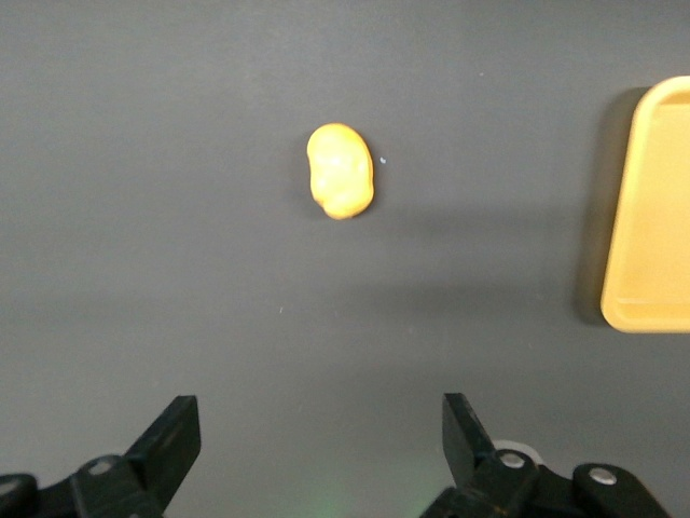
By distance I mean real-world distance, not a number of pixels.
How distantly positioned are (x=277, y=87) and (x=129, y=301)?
316mm

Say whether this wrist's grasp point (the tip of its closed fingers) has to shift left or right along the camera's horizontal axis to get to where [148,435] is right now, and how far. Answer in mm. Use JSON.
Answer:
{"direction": "left", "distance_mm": 48}

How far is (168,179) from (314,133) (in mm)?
173

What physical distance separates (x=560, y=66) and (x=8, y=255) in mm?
660

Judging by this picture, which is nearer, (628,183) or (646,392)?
(628,183)

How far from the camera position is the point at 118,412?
576mm

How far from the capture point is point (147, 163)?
462 mm

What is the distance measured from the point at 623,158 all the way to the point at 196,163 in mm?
456

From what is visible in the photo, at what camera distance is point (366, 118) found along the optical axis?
1.430 feet

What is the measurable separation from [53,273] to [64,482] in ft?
1.641

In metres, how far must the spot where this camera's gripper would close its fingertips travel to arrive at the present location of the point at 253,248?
0.349

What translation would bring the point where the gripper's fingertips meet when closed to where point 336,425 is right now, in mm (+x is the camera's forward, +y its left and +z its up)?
(399, 5, -157)

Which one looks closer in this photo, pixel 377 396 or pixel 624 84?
pixel 624 84

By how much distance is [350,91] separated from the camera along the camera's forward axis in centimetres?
42.8

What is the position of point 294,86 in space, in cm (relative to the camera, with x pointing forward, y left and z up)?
(42.9, 5.5, 18.2)

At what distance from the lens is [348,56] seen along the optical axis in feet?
1.371

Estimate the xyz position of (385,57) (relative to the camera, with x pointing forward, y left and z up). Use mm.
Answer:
(416, -37, 206)

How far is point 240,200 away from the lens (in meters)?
0.471

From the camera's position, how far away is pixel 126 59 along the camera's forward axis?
1.406ft

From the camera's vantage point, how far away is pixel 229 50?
42.1cm

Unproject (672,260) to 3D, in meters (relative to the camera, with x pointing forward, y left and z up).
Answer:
(0.461, -0.361, 0.003)

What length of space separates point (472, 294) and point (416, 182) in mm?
148

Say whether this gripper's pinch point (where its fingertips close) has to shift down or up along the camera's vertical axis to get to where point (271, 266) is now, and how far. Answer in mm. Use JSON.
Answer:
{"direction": "up", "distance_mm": 59}

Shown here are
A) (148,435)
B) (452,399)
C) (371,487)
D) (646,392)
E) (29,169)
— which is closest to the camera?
(148,435)

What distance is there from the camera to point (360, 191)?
16.37 inches

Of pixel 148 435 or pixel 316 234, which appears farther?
pixel 316 234

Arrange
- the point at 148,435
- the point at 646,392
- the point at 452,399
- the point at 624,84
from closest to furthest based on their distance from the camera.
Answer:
the point at 148,435 < the point at 452,399 < the point at 624,84 < the point at 646,392
